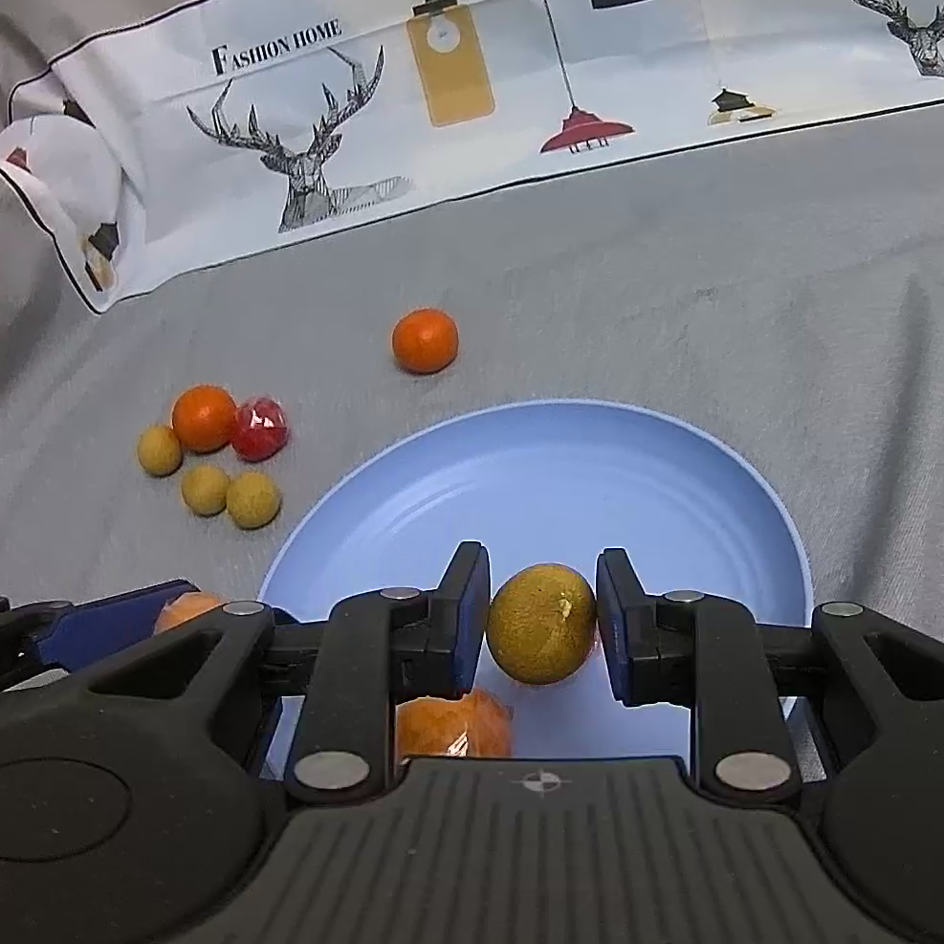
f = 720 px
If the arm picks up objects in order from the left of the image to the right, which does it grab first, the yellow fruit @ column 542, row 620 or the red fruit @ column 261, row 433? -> the red fruit
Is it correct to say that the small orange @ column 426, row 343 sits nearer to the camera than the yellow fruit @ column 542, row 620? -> no
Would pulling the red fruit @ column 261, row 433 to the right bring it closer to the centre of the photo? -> yes
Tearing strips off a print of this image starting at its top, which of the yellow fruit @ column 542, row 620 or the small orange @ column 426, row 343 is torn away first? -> the small orange
